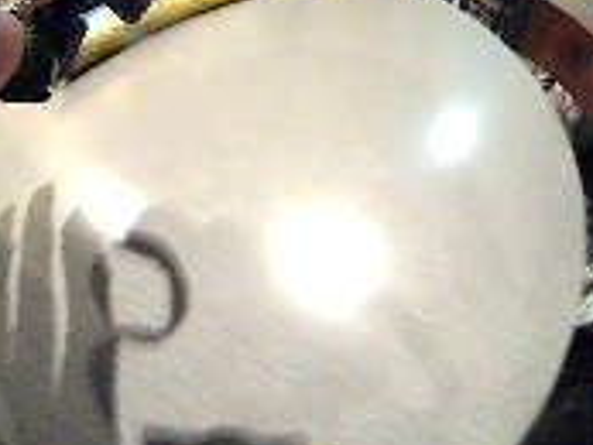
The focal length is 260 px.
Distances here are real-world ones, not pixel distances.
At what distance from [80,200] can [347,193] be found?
0.316 ft

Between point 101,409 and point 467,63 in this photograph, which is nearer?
point 101,409

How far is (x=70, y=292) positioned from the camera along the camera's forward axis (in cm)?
6.1

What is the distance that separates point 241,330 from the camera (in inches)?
2.51

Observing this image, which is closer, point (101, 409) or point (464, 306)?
point (101, 409)

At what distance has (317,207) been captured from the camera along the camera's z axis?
0.082 m

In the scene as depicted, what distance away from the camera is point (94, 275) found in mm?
65

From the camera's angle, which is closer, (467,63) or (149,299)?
(149,299)

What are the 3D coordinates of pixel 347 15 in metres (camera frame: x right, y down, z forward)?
(0.038, -0.138, 0.143)

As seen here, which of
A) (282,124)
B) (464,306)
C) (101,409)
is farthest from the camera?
(282,124)

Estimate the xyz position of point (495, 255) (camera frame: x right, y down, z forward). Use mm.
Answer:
(74, 11, 83)

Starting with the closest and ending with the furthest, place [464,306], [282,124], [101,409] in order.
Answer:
[101,409] → [464,306] → [282,124]

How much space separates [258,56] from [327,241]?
10.4 centimetres

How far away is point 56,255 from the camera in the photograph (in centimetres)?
6.6

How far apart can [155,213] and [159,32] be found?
0.152m

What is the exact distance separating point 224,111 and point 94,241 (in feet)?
0.231

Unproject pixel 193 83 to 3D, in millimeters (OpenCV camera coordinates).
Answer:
(-47, -66, 107)

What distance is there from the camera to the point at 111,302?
0.063 meters

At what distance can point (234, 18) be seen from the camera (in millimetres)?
139

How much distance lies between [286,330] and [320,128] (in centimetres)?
7.4

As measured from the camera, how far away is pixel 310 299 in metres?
0.070

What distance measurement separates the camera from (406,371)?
0.209ft

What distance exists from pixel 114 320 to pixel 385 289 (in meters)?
0.080
